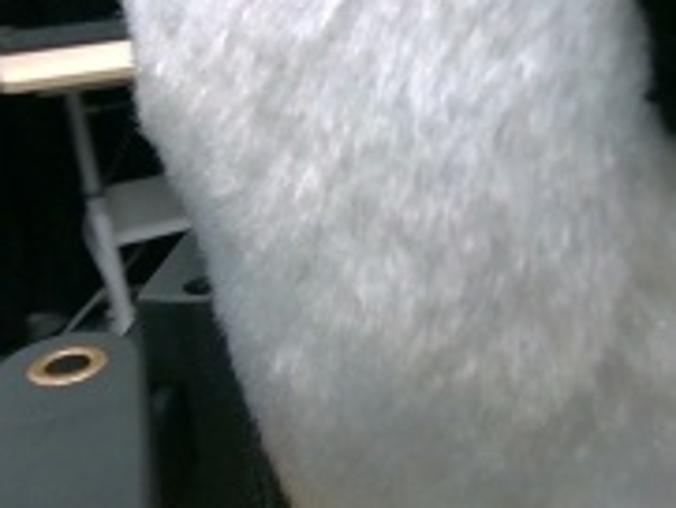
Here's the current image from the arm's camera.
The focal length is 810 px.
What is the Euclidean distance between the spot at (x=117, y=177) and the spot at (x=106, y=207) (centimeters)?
8.8 cm
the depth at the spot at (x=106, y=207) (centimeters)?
193.9 cm
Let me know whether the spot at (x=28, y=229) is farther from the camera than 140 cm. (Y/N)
Y
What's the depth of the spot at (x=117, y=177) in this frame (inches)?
78.3 in
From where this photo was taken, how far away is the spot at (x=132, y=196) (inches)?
77.9 in
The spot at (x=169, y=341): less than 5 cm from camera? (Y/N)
N
